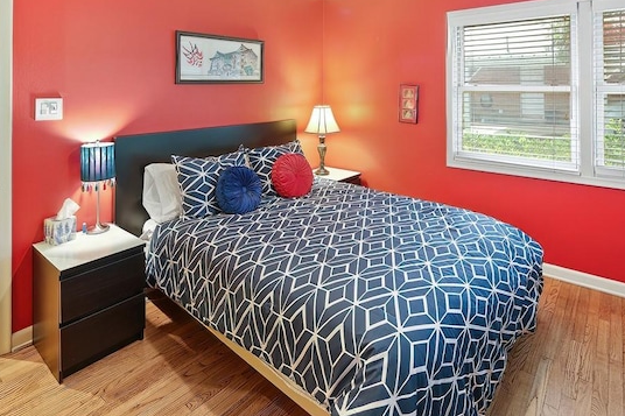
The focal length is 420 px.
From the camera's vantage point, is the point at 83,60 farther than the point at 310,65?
No

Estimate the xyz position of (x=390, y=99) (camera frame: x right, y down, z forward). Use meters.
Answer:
(0.77, -1.06, 4.16)

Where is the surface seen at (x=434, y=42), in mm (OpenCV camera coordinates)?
(1085, -1468, 3756)

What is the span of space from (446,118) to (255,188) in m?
1.91

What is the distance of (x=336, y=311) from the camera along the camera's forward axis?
1.64 m

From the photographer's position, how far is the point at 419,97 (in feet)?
12.9

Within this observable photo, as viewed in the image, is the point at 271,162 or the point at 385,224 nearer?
the point at 385,224

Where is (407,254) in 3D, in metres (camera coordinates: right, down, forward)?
(0.47, 0.23, 2.05)

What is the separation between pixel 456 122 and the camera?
3755 mm

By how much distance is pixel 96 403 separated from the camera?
209 centimetres

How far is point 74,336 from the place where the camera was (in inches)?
89.3

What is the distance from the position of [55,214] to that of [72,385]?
1.04 m

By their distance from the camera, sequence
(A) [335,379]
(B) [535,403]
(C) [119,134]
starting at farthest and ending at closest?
(C) [119,134], (B) [535,403], (A) [335,379]

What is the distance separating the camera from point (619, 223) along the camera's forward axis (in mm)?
2964

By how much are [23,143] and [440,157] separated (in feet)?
10.3

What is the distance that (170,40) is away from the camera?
320cm

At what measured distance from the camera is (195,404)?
207 centimetres

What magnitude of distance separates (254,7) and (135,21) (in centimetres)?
119

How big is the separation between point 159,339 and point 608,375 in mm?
2557

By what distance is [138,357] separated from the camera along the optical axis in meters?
2.47

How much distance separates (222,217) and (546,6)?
2796mm

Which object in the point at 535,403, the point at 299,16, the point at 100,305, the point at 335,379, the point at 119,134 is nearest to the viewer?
the point at 335,379
